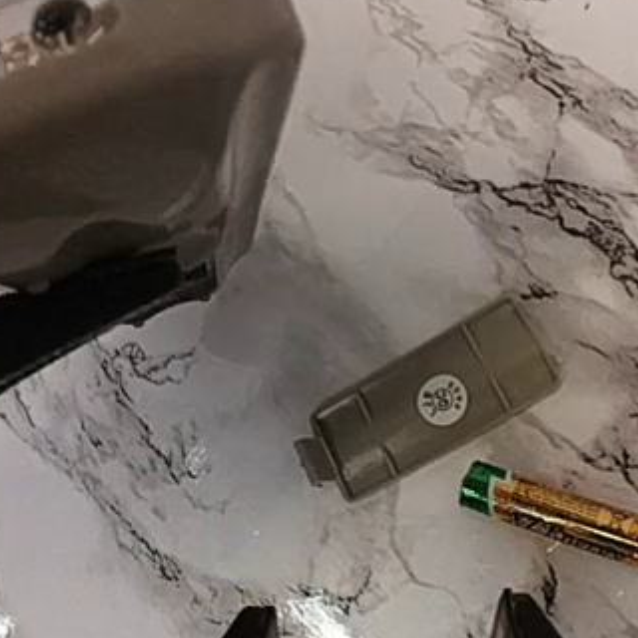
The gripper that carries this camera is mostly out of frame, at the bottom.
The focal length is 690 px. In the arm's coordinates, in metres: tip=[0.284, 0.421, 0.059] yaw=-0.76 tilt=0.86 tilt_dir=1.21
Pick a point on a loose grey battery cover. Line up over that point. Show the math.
Loose grey battery cover: at (433, 395)
Where the gripper would land: (473, 589)
Offset right in the picture ≈ -0.007 m
Offset up in the picture ≈ 0.043 m
Picture right, in the arm's axes = (cos(yaw), sin(yaw)) = (cos(-0.76), sin(-0.76)) = (0.725, -0.689)
Picture up, in the arm's axes = (-sin(yaw), cos(yaw)) = (0.689, 0.725)
Move = offset right × picture right + offset up × picture up = -0.007 × (0.725, -0.689) + 0.043 × (0.689, 0.725) = (0.025, 0.036) m
Goal = tip + move = (0.284, 0.421) + (0.025, 0.036) = (0.309, 0.457) m
Length of the move = √(0.025² + 0.036²) = 0.044 m
Lined up already (within 0.02 m)? 0.044 ≥ 0.02, so no
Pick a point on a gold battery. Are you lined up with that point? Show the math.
Gold battery: at (567, 517)
Where the gripper would land: (473, 589)
Offset right in the picture ≈ 0.022 m
Offset up in the picture ≈ 0.015 m
Picture right, in the arm's axes = (cos(yaw), sin(yaw)) = (cos(-0.76), sin(-0.76)) = (0.725, -0.689)
Picture up, in the arm's axes = (-sin(yaw), cos(yaw)) = (0.689, 0.725)
Move = offset right × picture right + offset up × picture up = 0.022 × (0.725, -0.689) + 0.015 × (0.689, 0.725) = (0.026, -0.004) m
Goal = tip + move = (0.284, 0.421) + (0.026, -0.004) = (0.310, 0.417) m
Length of the move = √(0.026² + (-0.004)²) = 0.026 m
Lined up (within 0.02 m)? 0.026 ≥ 0.02, so no
